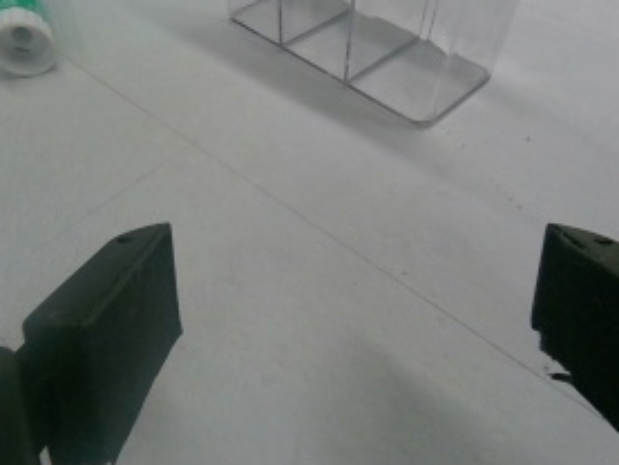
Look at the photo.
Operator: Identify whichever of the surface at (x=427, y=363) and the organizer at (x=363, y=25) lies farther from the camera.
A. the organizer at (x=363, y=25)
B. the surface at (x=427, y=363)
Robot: A
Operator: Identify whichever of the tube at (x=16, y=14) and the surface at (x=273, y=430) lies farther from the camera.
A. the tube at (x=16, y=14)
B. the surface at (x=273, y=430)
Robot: A
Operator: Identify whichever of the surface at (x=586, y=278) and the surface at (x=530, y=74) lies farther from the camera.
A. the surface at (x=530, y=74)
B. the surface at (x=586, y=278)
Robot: A
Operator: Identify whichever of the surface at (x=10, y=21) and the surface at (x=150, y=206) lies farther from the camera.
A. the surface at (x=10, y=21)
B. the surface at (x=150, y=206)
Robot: A
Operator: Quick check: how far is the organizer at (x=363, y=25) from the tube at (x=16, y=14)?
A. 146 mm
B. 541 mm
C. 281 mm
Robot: A
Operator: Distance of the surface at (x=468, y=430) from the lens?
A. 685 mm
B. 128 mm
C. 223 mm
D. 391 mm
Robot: B
